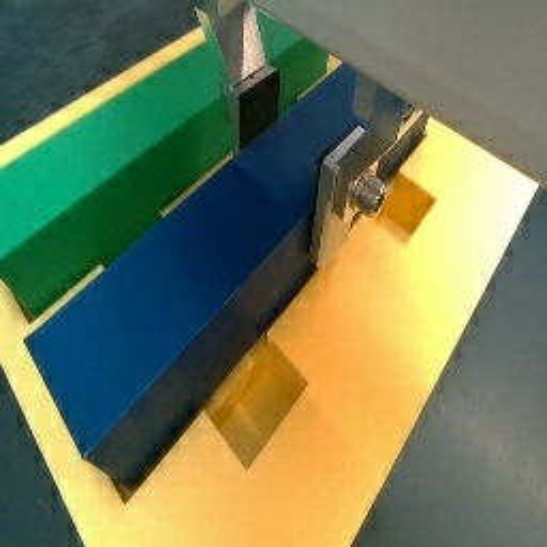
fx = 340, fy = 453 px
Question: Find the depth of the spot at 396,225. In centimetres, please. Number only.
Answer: 19.5

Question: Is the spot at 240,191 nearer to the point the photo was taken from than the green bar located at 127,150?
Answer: Yep

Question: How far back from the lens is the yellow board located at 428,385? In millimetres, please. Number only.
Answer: 127

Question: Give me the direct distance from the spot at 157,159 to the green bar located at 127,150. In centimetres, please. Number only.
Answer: 1.3

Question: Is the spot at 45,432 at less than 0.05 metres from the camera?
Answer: Nope

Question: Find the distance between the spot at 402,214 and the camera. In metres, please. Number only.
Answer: 0.190

